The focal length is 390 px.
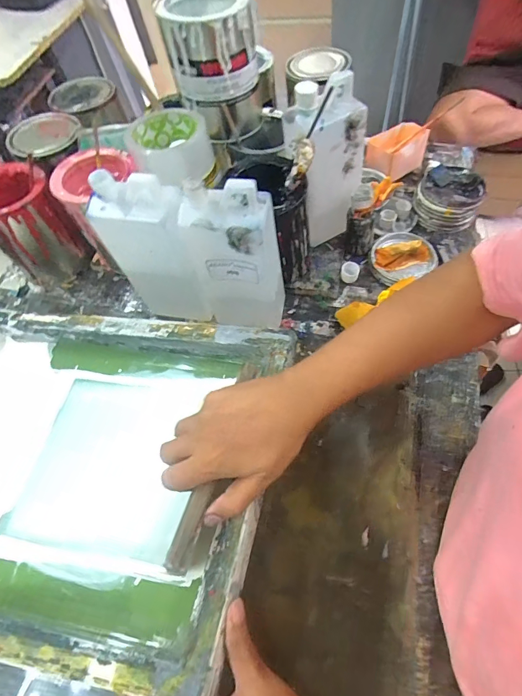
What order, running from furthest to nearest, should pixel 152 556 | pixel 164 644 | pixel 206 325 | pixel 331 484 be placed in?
pixel 331 484
pixel 206 325
pixel 152 556
pixel 164 644

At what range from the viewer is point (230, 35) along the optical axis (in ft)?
1.46

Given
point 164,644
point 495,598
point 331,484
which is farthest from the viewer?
point 331,484

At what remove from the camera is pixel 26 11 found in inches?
58.93

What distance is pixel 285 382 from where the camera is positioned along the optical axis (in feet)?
1.14

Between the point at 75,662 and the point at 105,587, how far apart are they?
66 millimetres

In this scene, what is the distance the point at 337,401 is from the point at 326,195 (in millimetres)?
341

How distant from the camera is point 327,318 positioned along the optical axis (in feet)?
1.88

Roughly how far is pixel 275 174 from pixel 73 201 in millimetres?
257

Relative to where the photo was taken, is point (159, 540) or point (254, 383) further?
point (159, 540)

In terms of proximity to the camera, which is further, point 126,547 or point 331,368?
point 126,547

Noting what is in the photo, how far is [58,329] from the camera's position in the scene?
1.815 ft

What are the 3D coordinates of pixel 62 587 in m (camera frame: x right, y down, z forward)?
(-0.191, 0.237, 0.419)

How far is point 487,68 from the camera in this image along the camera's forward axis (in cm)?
141.4

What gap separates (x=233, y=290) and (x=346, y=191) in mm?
227

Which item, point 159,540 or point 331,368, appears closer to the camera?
point 331,368

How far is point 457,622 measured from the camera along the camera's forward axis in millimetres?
323

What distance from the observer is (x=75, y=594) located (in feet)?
1.35

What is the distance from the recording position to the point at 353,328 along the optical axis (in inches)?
13.95

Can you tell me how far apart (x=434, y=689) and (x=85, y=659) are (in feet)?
1.00

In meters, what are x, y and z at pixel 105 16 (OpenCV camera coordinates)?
(-0.584, -1.289, 1.611)

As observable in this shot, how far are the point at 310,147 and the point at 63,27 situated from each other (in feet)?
5.09

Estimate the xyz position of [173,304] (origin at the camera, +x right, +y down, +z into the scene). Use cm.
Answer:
(-11.7, -6.2, 57.4)
